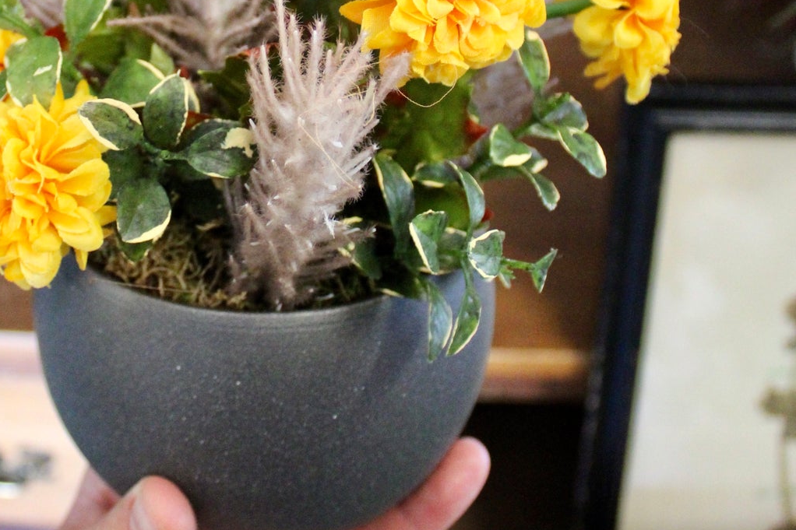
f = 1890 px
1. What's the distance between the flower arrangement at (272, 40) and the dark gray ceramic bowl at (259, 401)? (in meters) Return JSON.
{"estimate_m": 0.106}
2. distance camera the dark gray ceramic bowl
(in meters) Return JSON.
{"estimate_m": 0.549}
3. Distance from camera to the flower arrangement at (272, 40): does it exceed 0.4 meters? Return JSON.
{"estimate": true}
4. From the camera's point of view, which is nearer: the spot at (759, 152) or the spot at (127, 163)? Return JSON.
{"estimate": "spot at (127, 163)"}
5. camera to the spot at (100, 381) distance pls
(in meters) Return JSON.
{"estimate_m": 0.565}
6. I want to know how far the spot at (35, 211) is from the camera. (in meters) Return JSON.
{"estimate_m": 0.508}
